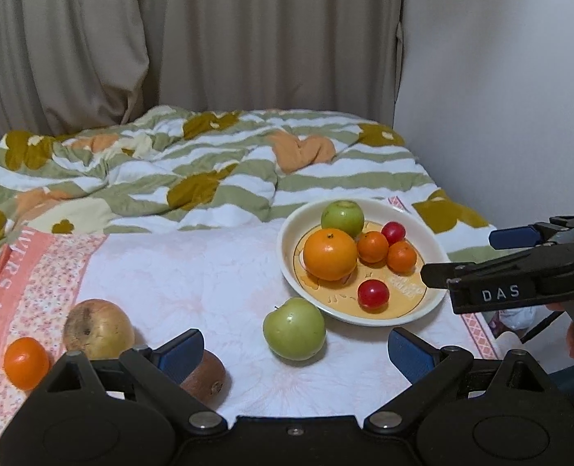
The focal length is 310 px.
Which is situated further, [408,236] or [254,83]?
[254,83]

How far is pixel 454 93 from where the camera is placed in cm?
87.4

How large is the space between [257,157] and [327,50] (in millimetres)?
789

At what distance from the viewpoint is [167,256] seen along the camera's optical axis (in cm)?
36.1

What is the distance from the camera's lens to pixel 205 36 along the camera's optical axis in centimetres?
111.4

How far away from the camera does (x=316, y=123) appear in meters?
1.15

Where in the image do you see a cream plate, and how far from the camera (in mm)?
(430, 305), 275 mm

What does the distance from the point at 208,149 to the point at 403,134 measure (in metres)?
0.86

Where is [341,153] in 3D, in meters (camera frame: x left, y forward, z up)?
(-0.175, 0.957, 0.259)

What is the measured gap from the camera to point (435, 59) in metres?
0.93

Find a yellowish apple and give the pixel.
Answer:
(98,328)

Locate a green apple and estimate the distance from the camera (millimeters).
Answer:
(342,217), 351 millimeters

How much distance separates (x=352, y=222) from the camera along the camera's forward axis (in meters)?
0.35

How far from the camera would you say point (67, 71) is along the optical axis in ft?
3.05

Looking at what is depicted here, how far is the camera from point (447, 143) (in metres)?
0.97

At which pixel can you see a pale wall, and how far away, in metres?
(520, 100), 0.593 metres

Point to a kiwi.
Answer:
(207, 377)

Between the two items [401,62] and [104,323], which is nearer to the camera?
[104,323]

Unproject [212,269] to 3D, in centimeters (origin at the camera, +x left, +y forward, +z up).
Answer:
(8.7, 34.8, -4.2)

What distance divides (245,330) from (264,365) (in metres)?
0.04

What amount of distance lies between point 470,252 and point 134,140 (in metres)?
1.11

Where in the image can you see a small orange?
(26, 362)

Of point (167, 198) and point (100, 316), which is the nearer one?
point (100, 316)
